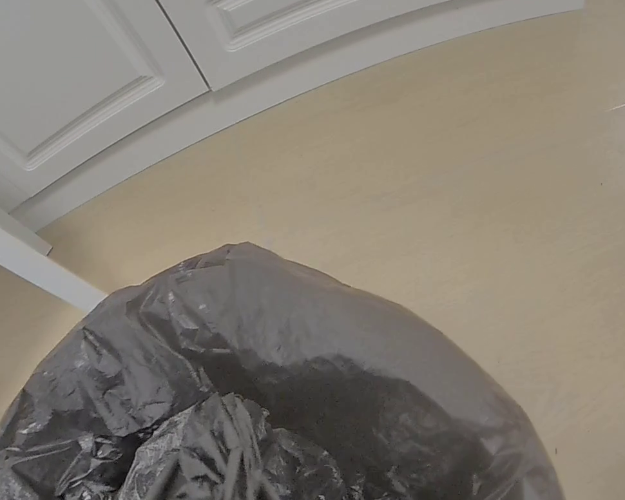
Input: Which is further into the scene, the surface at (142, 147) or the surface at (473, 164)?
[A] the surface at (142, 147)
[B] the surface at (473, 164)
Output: A
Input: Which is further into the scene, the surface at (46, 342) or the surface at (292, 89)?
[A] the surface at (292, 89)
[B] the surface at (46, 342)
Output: A
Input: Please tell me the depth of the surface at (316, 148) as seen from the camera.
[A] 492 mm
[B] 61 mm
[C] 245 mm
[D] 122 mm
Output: A
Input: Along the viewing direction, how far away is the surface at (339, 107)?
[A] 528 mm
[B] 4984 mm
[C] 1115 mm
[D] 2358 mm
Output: A
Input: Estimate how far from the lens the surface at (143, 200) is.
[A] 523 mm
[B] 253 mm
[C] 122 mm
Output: A
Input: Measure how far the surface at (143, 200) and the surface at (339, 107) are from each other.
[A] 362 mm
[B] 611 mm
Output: A
